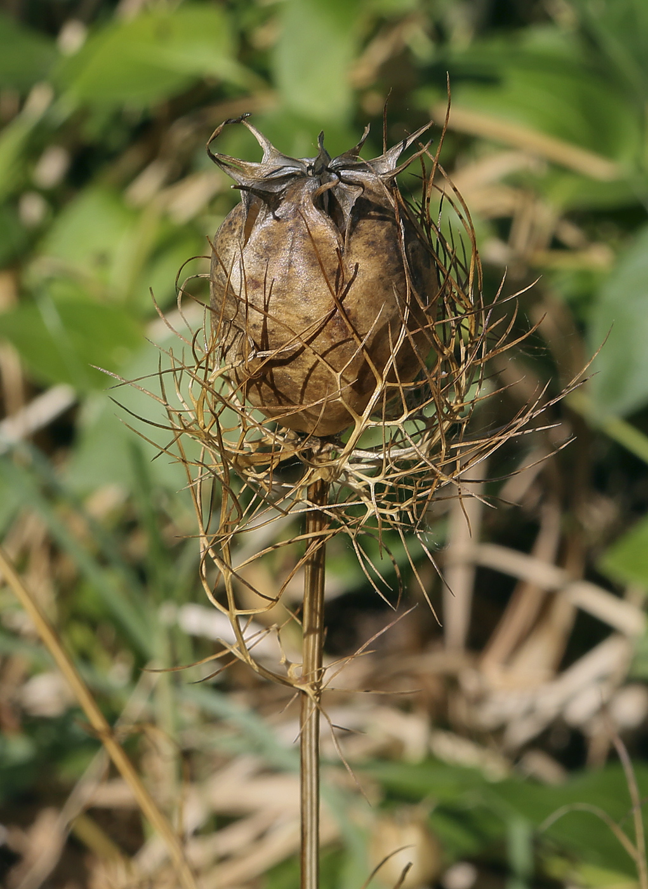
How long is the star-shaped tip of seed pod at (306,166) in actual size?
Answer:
0.022 metres
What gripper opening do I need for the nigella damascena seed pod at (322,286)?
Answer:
0.023 metres
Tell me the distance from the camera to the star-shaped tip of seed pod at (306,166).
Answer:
0.131 metres
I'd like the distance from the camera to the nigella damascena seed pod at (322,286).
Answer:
0.128 metres
